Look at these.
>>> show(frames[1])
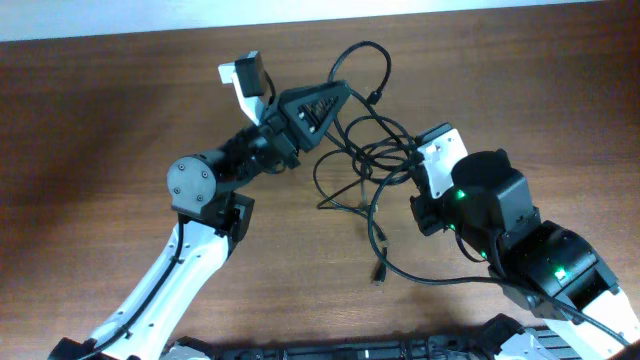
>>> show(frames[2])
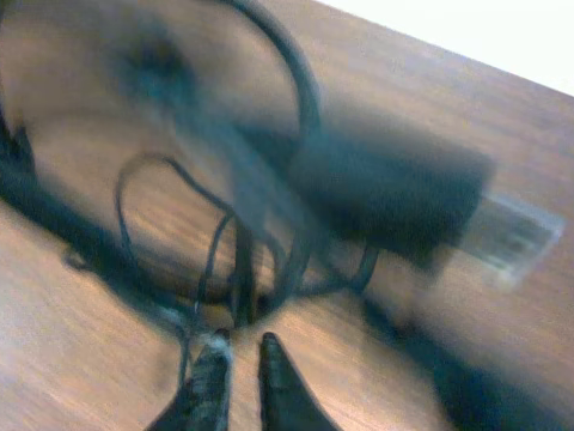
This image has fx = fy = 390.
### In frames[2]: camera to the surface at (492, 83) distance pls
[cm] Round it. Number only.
55

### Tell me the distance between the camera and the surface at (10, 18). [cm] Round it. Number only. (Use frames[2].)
48

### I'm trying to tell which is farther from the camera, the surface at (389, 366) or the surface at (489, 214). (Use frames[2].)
surface at (489, 214)

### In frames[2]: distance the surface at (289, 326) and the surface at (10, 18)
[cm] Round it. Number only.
53

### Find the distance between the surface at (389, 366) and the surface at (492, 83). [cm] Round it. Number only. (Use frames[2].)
41

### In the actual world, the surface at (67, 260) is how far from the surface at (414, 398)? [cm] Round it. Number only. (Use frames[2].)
35

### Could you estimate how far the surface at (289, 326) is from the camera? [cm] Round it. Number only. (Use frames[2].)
37

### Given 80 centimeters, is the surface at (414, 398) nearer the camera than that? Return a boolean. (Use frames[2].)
true

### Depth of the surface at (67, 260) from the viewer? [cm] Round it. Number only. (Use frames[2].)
37

